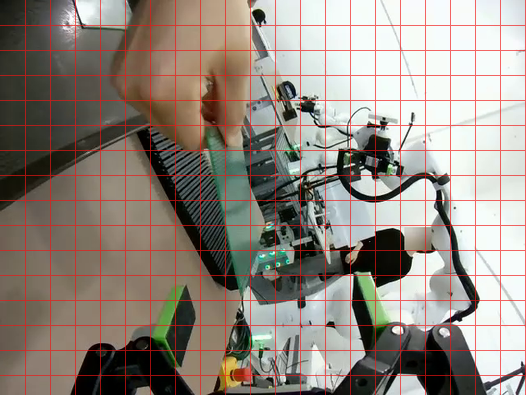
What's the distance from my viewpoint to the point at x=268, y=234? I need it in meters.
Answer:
2.7 metres
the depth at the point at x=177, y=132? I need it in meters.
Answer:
0.2 metres
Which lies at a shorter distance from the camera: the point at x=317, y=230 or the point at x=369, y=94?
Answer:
The point at x=317, y=230
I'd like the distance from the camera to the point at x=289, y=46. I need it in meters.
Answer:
3.4 metres
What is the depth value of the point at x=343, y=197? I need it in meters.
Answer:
2.4 metres
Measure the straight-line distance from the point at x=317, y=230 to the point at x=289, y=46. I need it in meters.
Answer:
2.4 metres
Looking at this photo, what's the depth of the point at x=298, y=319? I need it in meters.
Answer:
0.8 metres
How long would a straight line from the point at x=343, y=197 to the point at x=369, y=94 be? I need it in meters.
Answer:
1.9 metres
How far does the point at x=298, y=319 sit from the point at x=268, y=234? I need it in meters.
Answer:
1.9 metres
